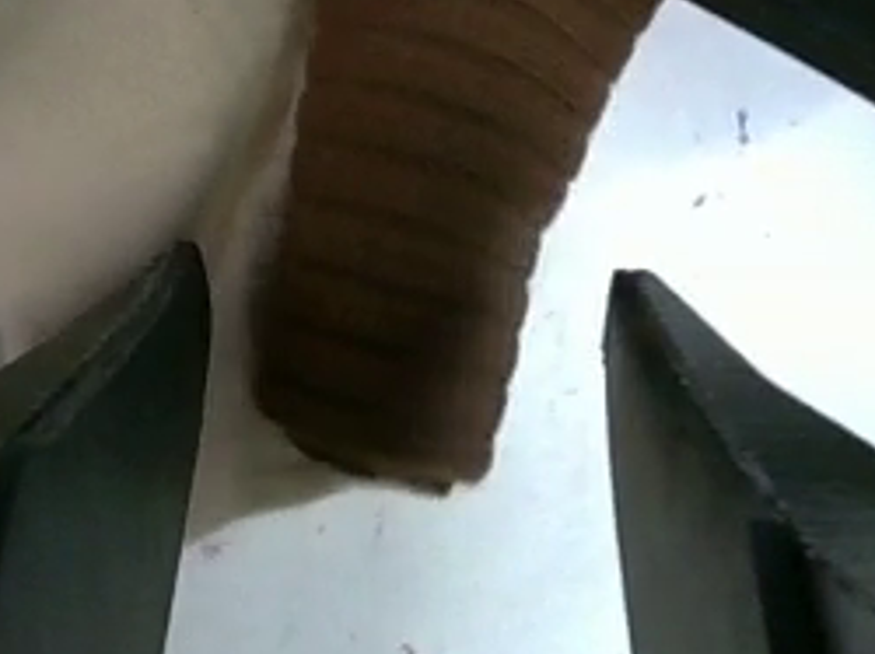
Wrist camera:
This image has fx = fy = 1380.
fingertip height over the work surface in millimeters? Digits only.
31
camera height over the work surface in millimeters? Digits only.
142
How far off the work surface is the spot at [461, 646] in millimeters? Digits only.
0
